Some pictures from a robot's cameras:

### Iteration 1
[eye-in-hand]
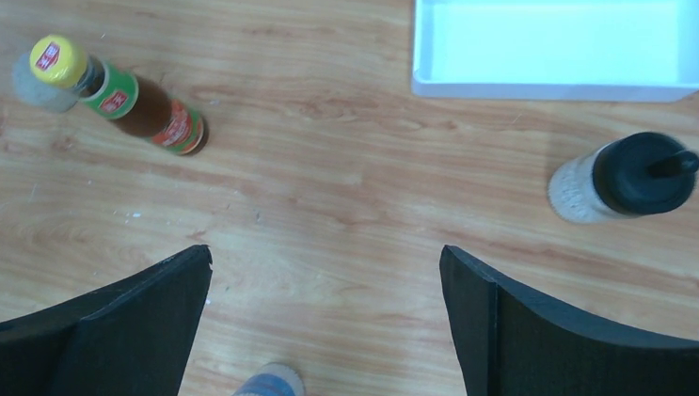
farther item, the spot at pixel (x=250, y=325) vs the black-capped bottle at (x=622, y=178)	The spot at pixel (x=250, y=325).
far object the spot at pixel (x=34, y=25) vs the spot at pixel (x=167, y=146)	The spot at pixel (x=34, y=25).
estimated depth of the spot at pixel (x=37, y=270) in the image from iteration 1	441 mm.

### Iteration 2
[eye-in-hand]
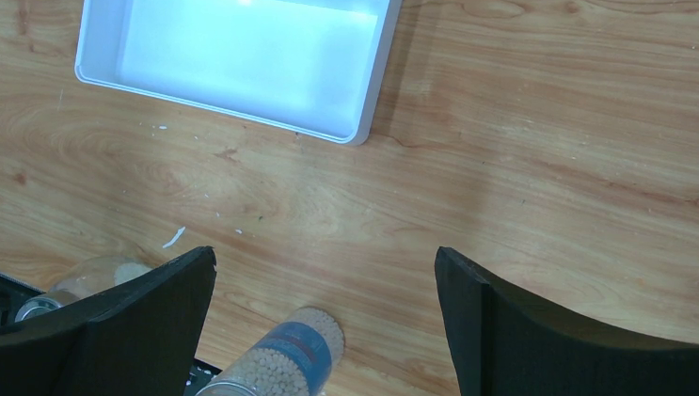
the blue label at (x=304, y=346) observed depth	285 mm.
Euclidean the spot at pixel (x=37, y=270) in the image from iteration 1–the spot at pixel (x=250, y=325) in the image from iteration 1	255 mm.

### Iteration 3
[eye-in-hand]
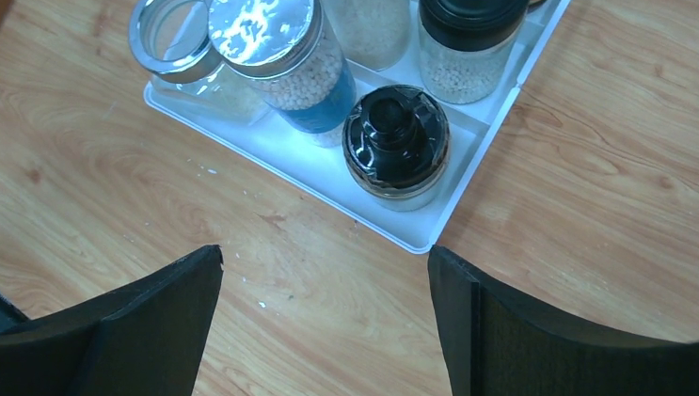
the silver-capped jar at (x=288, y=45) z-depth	190 mm.
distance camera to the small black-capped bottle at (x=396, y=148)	203 mm.
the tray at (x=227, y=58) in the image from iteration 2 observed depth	358 mm.
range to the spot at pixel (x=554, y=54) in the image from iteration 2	293 mm.
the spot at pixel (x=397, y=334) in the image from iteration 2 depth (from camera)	337 mm.
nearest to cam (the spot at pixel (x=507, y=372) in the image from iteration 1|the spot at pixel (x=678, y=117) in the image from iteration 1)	The spot at pixel (x=507, y=372) in the image from iteration 1.
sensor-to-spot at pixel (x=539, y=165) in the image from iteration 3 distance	308 mm.
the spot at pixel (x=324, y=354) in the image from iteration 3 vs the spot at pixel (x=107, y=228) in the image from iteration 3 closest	The spot at pixel (x=324, y=354) in the image from iteration 3.
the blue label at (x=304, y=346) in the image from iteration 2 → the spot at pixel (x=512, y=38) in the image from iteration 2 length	270 mm.
